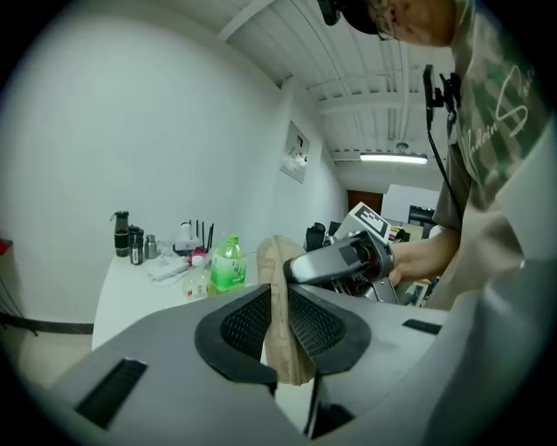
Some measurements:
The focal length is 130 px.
| the spot at column 225, row 211 distance from the spot at column 312, row 325 (m) | 1.15 |
| distance camera to the spot at column 329, row 147 (m) | 2.68 |
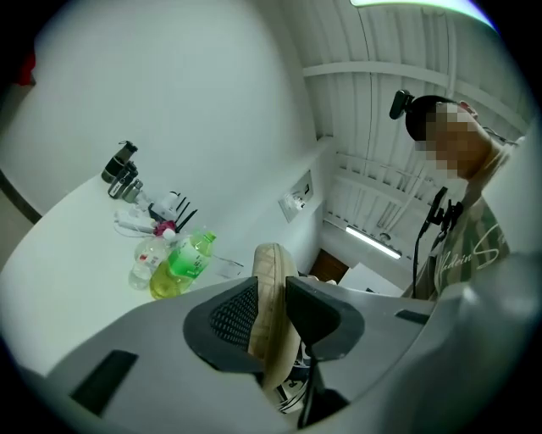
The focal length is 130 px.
| the spot at column 270, row 237 distance from the spot at column 289, row 192 (m) | 0.59 |
| distance camera to the spot at column 358, row 267 (m) | 3.54 |
